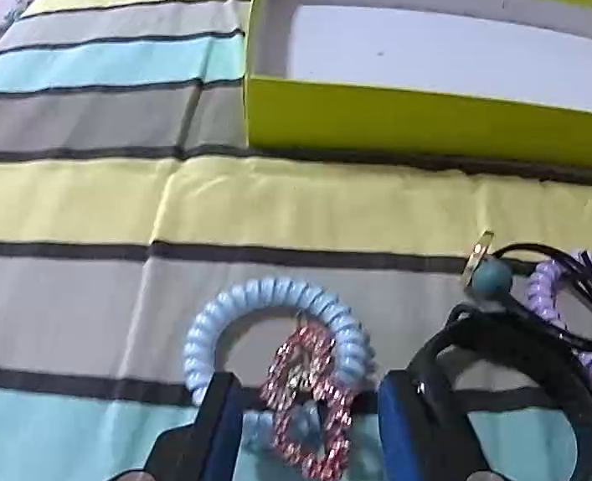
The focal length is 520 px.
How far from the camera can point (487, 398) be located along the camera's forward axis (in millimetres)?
142

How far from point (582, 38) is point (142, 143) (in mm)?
296

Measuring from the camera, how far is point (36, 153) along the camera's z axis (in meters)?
0.208

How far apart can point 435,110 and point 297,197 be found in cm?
6.3

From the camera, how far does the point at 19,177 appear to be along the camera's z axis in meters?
0.199

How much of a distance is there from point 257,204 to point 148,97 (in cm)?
9.0

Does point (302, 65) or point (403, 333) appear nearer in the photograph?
point (403, 333)

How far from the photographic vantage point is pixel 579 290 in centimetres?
16.4

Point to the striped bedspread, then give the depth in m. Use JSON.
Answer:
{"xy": [49, 214], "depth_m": 0.185}

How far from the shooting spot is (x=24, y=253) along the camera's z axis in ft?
0.569

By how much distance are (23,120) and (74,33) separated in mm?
90

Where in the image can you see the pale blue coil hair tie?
(275,339)

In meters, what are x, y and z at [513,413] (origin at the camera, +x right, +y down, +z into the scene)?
(0.065, 0.052, 0.139)

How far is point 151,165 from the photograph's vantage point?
7.96 inches

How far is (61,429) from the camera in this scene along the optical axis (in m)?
0.133

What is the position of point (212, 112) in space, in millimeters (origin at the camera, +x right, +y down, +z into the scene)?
(-38, -57, 224)

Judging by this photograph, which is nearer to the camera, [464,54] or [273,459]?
[273,459]

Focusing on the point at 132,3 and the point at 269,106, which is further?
the point at 132,3

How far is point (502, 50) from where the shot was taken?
273 millimetres

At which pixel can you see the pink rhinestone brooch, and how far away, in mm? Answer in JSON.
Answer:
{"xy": [309, 415], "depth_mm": 133}
